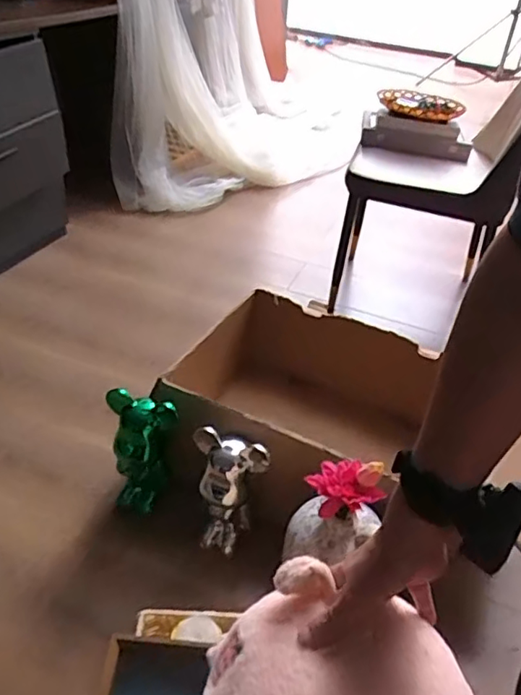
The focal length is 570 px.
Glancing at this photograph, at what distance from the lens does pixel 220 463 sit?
40.15 inches

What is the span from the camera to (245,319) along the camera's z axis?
4.148ft

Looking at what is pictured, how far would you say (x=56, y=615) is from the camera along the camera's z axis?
972 mm

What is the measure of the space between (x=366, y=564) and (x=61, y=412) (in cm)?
105.6

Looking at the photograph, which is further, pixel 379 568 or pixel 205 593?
pixel 205 593

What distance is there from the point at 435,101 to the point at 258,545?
1303 millimetres

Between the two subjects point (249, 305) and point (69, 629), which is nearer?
point (69, 629)

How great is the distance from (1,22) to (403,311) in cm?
149.0

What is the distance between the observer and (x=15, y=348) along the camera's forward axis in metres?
1.515

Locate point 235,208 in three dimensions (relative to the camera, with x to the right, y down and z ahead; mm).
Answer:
(-102, -566, 2270)

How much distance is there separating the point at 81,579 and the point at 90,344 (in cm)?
70.6

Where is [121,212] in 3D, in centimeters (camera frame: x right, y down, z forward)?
(-53.2, -51.7, 215.7)

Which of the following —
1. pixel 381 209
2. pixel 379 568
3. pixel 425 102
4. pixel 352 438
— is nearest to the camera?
pixel 379 568

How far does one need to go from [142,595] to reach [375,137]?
129.9 centimetres

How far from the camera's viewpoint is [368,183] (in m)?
1.478

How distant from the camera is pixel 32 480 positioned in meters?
1.156

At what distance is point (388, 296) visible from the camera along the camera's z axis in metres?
1.990

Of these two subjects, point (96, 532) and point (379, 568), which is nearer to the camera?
point (379, 568)

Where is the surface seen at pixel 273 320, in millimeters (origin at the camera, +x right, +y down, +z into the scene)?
(30, -62, 1276)

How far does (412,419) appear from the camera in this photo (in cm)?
122.3

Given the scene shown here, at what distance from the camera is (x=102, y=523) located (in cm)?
109.2

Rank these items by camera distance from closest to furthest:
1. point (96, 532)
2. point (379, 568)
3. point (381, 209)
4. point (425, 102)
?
point (379, 568) → point (96, 532) → point (425, 102) → point (381, 209)

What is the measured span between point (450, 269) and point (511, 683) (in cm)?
137.9
